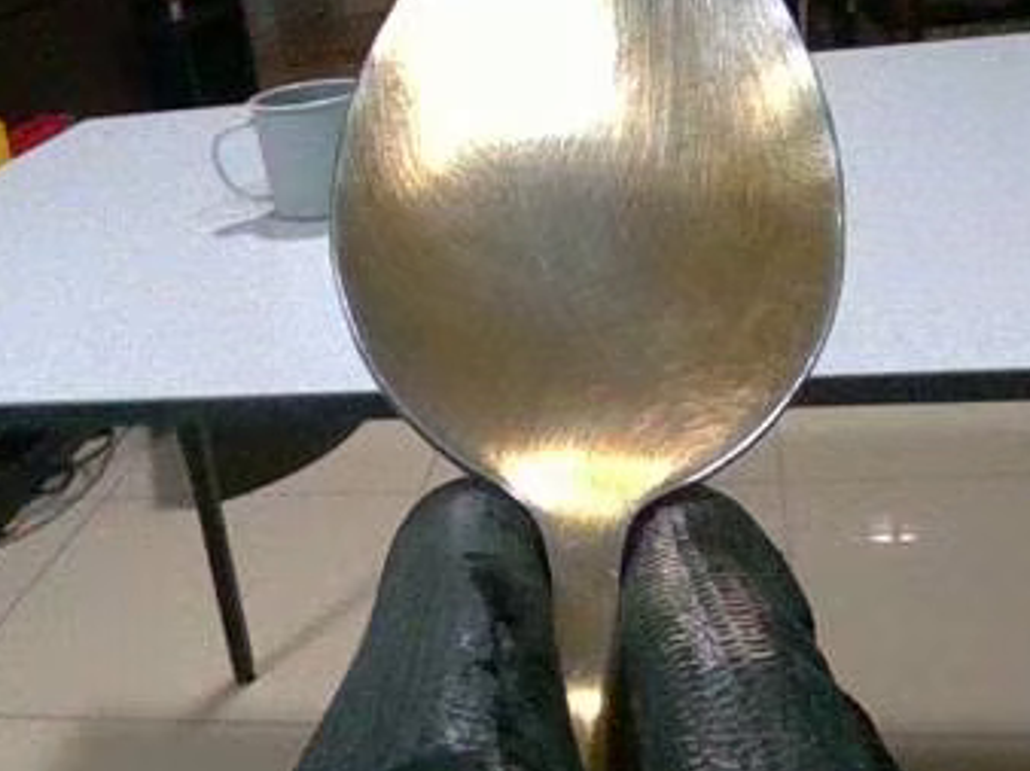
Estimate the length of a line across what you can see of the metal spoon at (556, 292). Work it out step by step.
Real size ≈ 4.6 cm
Edges: (337, 183), (784, 406)
Apparent size = √((784 - 337)² + (406 - 183)²) = 500 px
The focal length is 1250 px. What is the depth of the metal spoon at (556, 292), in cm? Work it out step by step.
Distance from the camera = focal length · real size / apparent size = 1250 · 4.6 / 500 = 11.5 cm
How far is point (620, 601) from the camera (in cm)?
9.2
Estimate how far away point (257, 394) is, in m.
0.53
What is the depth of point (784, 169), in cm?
10.8
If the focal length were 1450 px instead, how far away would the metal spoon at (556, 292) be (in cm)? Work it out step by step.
Distance from the camera = focal length · real size / apparent size = 1450 · 4.6 / 500 = 13.3 cm
